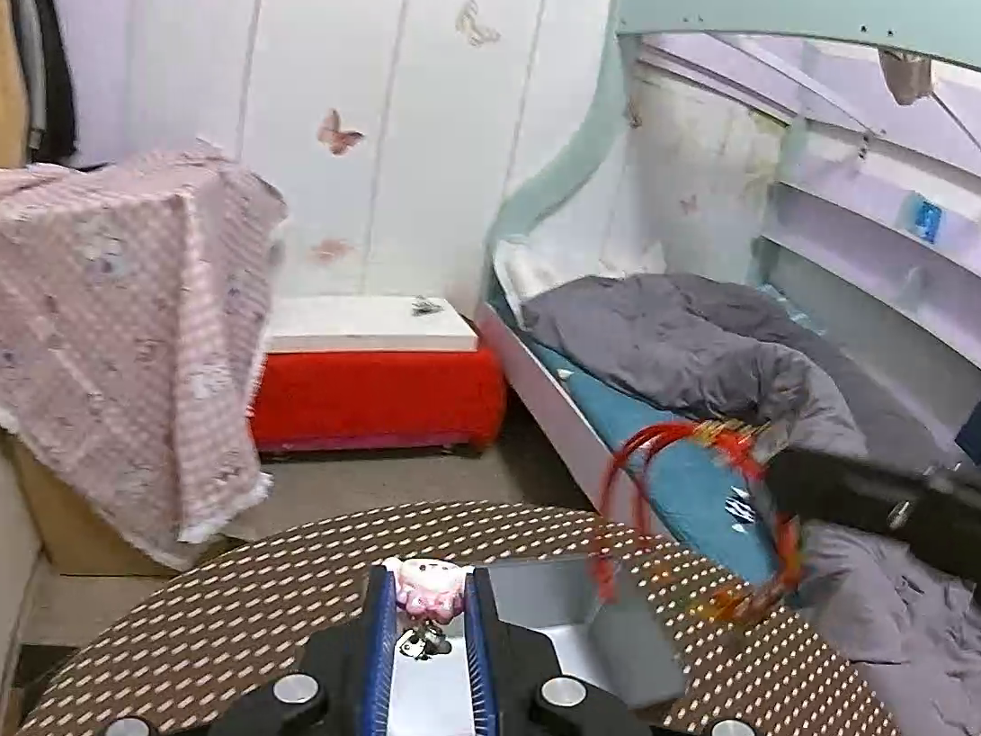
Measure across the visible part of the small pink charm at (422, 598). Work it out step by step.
Real size ≈ 1.5 cm
Edge pixels: (419, 621), (428, 559)
Apparent size = √((428 − 419)² + (621 − 559)²) = 63 px
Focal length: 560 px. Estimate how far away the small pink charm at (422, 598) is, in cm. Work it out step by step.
Distance from the camera = focal length × real size ÷ apparent size = 560 × 1.5 ÷ 63 = 13.3 cm
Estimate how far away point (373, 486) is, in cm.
149.4
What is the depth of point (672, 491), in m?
0.945
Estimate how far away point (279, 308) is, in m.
1.480
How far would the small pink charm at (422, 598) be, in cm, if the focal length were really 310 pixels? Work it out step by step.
Distance from the camera = focal length × real size ÷ apparent size = 310 × 1.5 ÷ 63 = 7.4 cm
